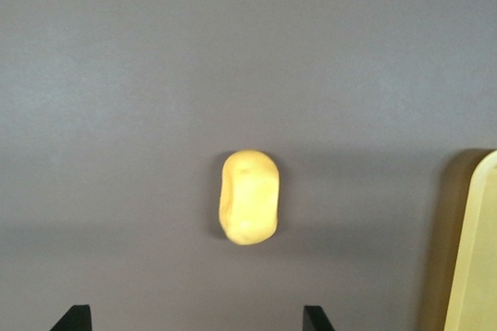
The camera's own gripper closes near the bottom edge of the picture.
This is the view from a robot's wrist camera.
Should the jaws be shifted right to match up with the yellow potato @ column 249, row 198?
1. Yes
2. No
1
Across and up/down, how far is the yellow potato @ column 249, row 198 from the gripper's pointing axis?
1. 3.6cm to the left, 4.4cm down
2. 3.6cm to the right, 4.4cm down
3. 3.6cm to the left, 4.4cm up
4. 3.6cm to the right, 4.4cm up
4
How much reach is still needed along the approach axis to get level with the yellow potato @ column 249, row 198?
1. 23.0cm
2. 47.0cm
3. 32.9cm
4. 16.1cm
4
